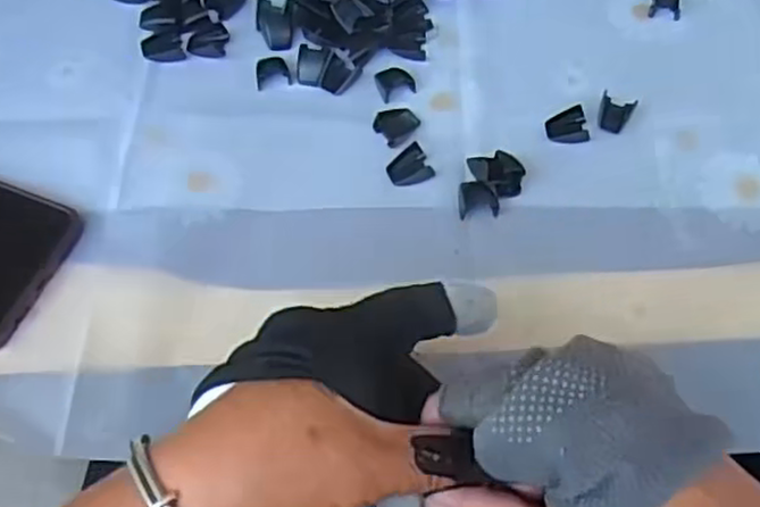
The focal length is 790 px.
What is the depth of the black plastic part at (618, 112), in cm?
44.3
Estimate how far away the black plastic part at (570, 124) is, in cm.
43.9
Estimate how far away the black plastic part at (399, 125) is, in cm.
43.1
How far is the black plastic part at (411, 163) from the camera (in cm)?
41.8
